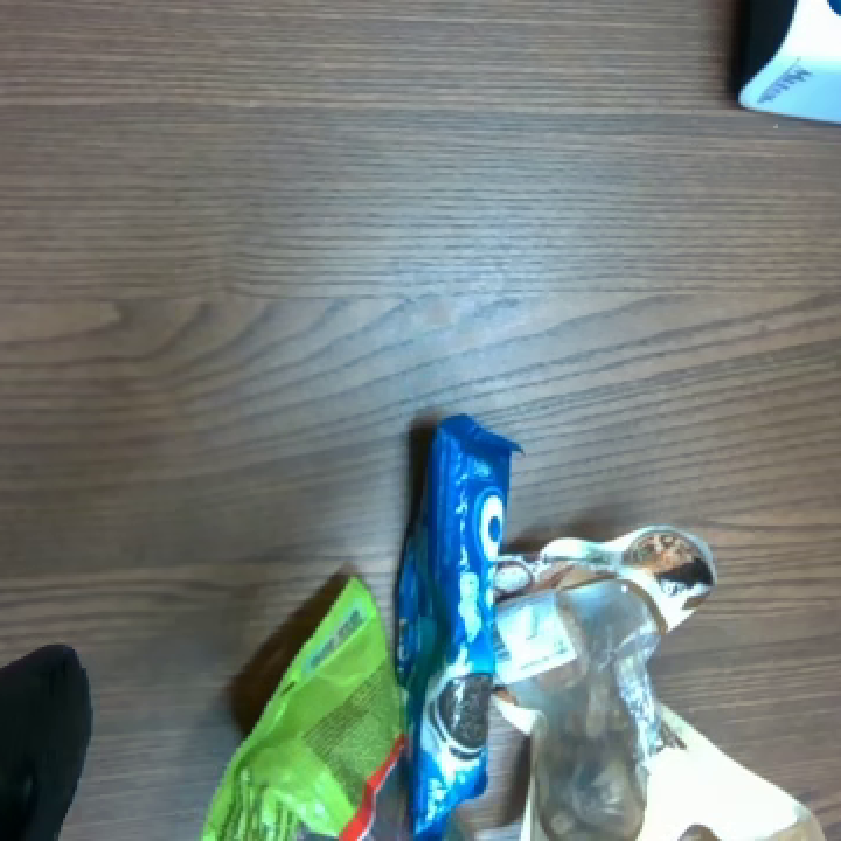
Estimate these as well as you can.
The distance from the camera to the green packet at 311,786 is 12 in.
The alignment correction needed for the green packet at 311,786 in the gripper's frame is 3 in to the left and 8 in down.
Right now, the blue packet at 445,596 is 10 in from the gripper tips.
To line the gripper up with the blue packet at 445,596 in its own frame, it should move 1 in to the left and 6 in down.
